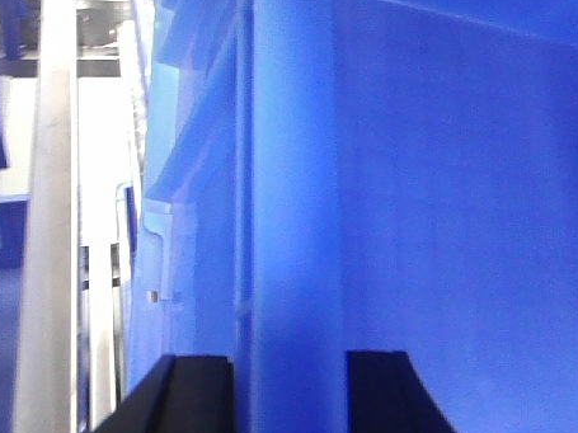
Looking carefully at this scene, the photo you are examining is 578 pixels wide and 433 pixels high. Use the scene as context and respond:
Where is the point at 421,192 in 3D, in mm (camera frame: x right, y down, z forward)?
(66, -12, 314)

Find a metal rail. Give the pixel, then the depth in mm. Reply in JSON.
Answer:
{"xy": [45, 250], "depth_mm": 478}

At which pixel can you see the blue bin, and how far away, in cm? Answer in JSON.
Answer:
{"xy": [489, 187], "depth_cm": 32.3}

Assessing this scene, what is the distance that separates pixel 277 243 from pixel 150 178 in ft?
0.767

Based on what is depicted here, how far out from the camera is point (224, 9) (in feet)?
0.658

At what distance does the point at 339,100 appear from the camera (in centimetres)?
32.0

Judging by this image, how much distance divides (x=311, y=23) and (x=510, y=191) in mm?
239

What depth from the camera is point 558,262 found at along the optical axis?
327mm

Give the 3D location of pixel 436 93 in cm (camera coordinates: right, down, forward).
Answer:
(7.6, -6.4, 32.6)

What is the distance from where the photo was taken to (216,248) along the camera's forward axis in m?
0.243

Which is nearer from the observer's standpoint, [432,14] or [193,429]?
[193,429]

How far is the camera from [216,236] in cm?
24.5

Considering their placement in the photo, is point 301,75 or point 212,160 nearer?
point 301,75

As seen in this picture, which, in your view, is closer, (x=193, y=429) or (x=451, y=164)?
(x=193, y=429)

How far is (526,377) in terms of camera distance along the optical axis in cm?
29.0

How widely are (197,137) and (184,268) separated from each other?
6.4cm

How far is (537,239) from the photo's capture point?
32.6 centimetres

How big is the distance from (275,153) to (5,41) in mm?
625

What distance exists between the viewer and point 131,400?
0.093 m
